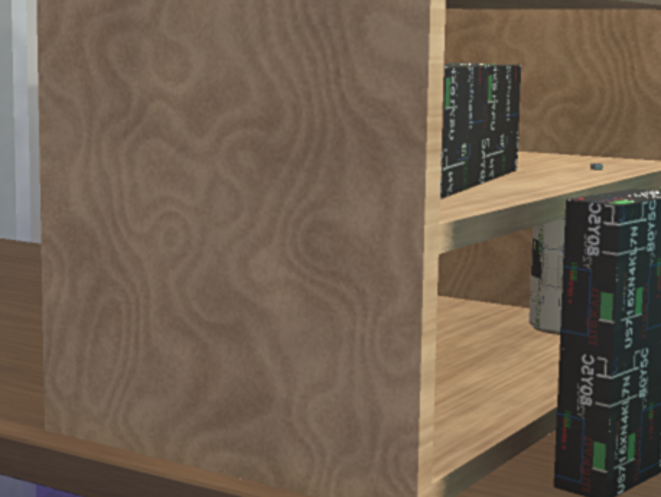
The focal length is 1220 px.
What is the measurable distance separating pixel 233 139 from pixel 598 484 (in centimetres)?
30.0

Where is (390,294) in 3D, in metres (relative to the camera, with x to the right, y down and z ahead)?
(0.034, 0.025, 0.682)

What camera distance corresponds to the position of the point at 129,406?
80.4cm

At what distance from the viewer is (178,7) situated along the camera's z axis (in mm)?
739

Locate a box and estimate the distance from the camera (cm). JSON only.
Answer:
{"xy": [618, 340], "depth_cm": 71.1}

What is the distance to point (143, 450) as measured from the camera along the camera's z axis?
0.80 meters

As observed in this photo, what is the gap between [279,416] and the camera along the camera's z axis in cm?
73.7

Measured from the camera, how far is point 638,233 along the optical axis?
0.71 meters

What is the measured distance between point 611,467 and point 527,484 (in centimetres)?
5.7

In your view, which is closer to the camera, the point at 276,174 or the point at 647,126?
the point at 276,174

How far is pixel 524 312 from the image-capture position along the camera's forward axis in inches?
45.58

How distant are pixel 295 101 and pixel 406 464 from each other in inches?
8.52

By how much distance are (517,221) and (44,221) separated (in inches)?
12.44

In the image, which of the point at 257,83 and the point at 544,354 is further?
the point at 544,354

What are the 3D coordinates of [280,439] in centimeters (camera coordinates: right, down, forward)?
(-3.0, 11.5, 73.9)

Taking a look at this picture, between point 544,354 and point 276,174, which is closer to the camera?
point 276,174

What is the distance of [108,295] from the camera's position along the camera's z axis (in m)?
0.80

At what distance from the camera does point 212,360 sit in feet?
2.49
